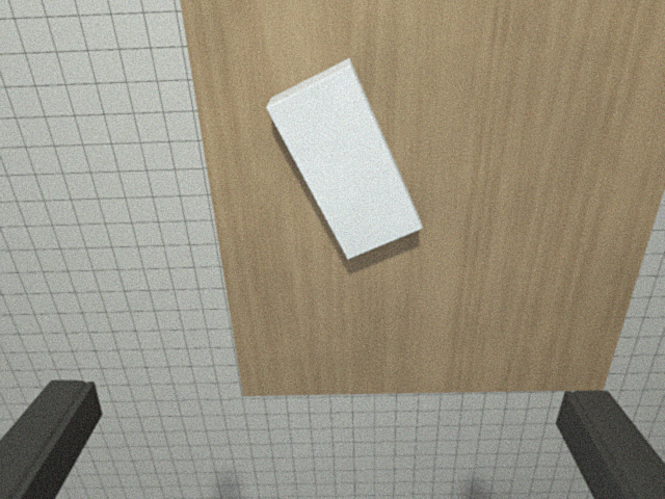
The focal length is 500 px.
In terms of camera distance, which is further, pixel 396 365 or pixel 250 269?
pixel 396 365

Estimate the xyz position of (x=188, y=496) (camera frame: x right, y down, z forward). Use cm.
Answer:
(-12.6, 21.6, 43.9)

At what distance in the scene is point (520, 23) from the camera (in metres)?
0.255

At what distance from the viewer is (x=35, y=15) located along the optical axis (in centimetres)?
25.6

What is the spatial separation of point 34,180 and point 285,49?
17.0cm

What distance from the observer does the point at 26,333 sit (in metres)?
0.354

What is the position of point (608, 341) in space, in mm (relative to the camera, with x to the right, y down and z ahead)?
(193, 64, 352)

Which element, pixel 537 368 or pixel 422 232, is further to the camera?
pixel 537 368

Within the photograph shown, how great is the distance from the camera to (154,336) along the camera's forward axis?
355 millimetres

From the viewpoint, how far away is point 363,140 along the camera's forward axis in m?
0.259

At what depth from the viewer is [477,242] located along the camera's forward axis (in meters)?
0.315

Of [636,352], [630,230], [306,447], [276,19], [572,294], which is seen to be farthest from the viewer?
[306,447]

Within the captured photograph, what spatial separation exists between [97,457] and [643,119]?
0.463m

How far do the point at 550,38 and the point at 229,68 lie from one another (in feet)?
0.550

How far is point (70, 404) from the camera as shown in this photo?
11.1 cm

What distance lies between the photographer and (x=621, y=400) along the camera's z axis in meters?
0.380

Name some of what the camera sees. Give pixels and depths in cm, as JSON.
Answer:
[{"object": "box", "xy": [345, 159], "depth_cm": 26.4}]

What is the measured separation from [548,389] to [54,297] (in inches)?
14.08
